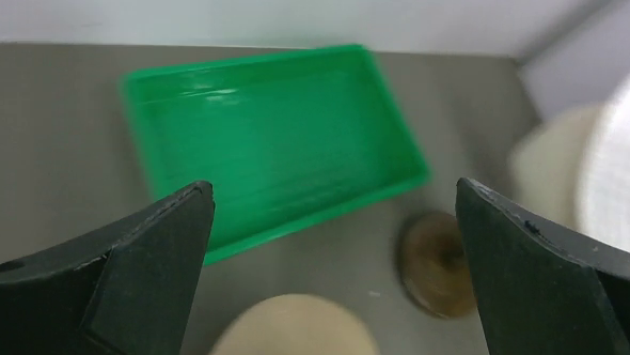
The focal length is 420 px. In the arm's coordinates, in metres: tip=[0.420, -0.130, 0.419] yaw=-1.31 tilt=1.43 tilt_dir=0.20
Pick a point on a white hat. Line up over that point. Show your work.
White hat: at (295, 342)
Where the gripper would land: (195, 324)
Offset right in the picture ≈ 0.069 m
Offset up in the picture ≈ -0.028 m
Picture right, in the arm's axes = (cos(yaw), sin(yaw)) = (cos(-1.31), sin(-1.31)) = (0.258, -0.966)
Picture up, in the arm's axes = (-sin(yaw), cos(yaw)) = (0.966, 0.258)
Move = offset right · picture right + offset up · picture up = 0.069 · (0.258, -0.966) + (-0.028) · (0.966, 0.258) = (-0.009, -0.074) m
New position = tip + move = (0.420, -0.130) + (-0.009, -0.074) = (0.411, -0.204) m
Distance to move = √((-0.009)² + (-0.074)²) = 0.075 m
Lined up before the move (within 0.02 m)? 0.075 ≥ 0.02, so no
